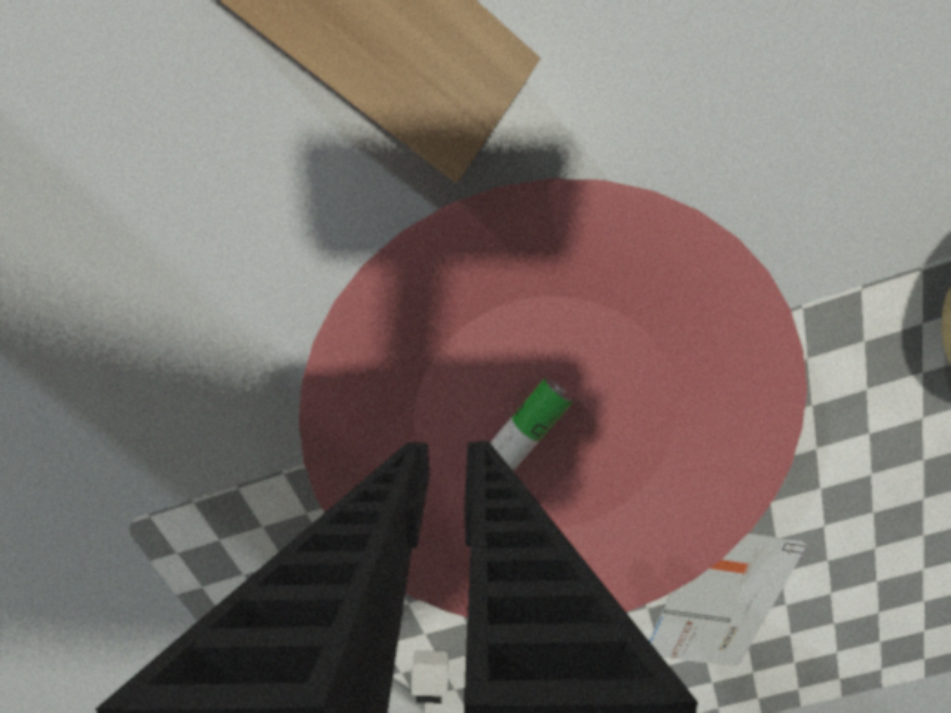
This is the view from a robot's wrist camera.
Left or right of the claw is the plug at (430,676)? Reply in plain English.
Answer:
Horizontally, the plug at (430,676) is offset from the gripper to the left.
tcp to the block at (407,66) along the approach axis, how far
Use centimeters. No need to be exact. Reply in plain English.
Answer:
Measured along the approach axis, the fingertips are short of the block at (407,66) by 4 cm.
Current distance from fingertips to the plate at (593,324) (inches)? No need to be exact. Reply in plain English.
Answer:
The gap from the gripper tips to the plate at (593,324) is around 3 in.
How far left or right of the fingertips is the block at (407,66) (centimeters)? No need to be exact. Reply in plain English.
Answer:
Laterally, the block at (407,66) lies away from the gripper tips by 1 cm left.
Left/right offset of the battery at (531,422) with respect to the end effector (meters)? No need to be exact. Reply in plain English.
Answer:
The left-right offset of the battery at (531,422) with respect to the end effector is 0.03 m right.
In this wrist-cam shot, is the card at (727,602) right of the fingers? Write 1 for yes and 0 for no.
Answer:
1
